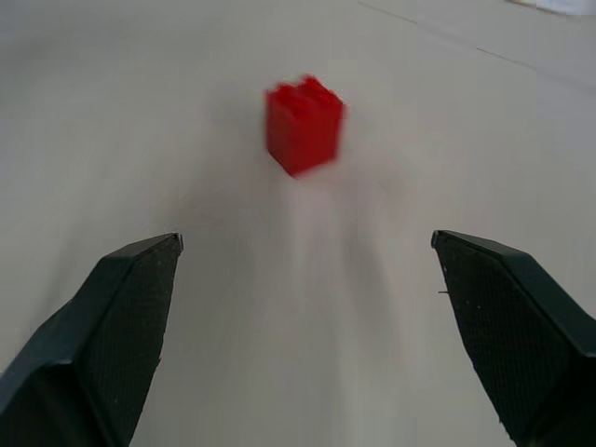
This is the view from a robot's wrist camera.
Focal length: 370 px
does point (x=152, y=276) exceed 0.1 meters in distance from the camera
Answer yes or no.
No
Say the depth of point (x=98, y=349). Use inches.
2.3 inches
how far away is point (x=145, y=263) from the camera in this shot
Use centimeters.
7.7 centimeters
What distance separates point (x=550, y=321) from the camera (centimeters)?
6.1 centimeters
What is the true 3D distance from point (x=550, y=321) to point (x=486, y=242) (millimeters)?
27 millimeters
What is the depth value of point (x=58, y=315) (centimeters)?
6.2 centimeters
